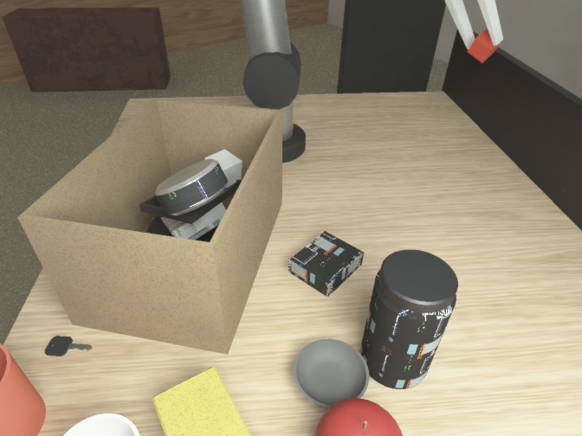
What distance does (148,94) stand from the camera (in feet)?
8.591

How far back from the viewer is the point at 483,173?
0.795 meters

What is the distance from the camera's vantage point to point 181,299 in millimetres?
430

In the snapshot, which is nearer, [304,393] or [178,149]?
[304,393]

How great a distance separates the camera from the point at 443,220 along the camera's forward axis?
0.681 m

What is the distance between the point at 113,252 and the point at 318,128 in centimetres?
62.3

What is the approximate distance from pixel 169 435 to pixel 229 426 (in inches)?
2.12

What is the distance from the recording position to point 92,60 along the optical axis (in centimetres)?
253.3

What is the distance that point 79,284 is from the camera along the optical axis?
0.449m

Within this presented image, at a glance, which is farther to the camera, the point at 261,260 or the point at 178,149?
the point at 178,149

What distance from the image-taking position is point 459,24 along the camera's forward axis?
70.7 centimetres

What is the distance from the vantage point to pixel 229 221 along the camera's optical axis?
41.3 cm

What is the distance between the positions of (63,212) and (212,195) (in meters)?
0.164

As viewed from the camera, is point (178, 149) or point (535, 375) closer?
point (535, 375)

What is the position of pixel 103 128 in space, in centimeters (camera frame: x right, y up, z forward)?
(-102.6, 49.0, 224.9)

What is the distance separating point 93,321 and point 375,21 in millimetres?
1835

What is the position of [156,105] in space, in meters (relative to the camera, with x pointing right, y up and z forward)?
(-0.205, 0.172, 0.627)
